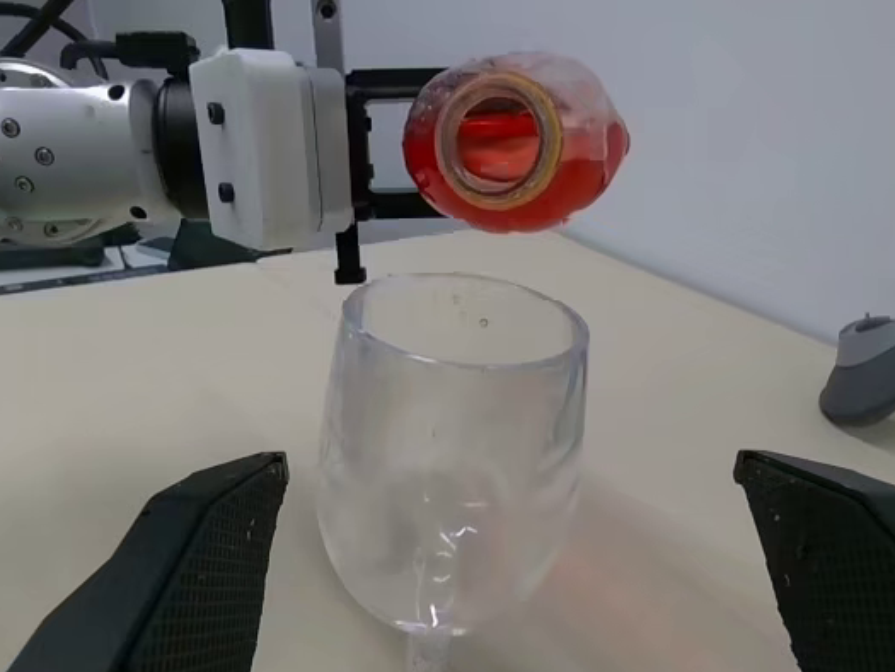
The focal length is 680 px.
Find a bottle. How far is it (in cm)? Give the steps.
Pixel: (515, 137)
Opposite edges: (423, 194), (604, 88)
Apparent size = sqrt((604 - 423)^2 + (194 - 88)^2) = 210 px
Actual size ≈ 6.0 cm
Depth = focal length * actual size / apparent size = 680 * 6.0 / 210 = 19.4 cm
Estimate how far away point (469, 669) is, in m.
0.28
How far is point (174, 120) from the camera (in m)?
0.22
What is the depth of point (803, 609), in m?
0.09
